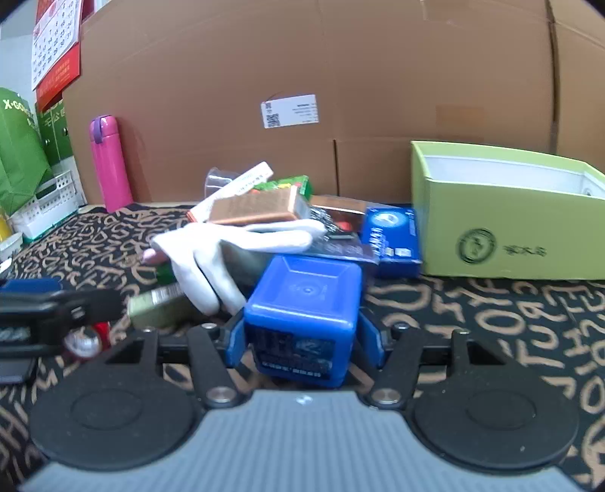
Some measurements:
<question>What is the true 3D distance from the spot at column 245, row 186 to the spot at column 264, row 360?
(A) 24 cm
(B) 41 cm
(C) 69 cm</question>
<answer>A</answer>
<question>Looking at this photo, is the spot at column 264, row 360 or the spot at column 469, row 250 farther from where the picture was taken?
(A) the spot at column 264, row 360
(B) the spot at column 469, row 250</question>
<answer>B</answer>
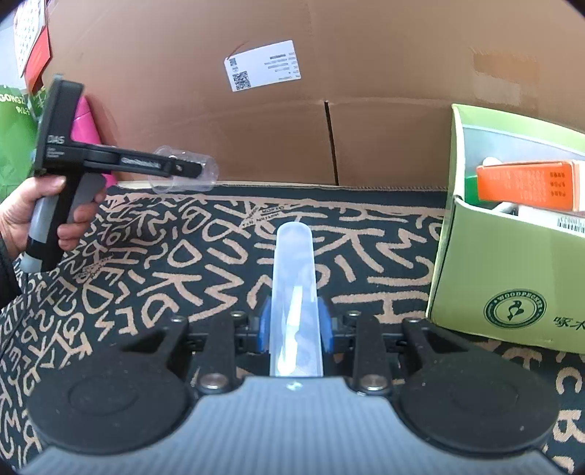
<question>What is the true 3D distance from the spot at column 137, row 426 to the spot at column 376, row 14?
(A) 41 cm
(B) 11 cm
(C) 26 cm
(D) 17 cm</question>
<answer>C</answer>
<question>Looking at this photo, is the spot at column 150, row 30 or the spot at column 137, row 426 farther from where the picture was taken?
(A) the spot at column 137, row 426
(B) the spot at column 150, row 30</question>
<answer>B</answer>
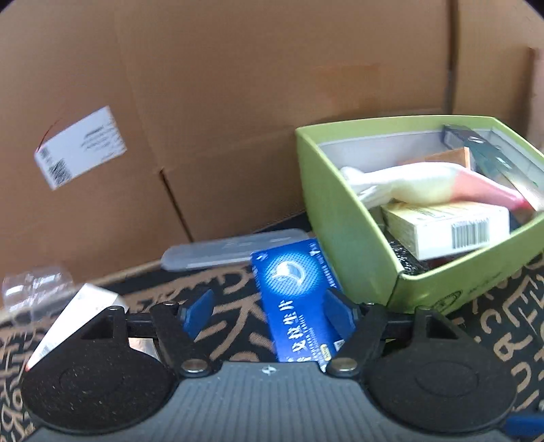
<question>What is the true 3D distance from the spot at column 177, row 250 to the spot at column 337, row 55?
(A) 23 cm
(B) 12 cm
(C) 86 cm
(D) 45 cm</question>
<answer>A</answer>
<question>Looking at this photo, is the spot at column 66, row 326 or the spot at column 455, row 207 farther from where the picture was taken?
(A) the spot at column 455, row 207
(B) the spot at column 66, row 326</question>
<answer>B</answer>
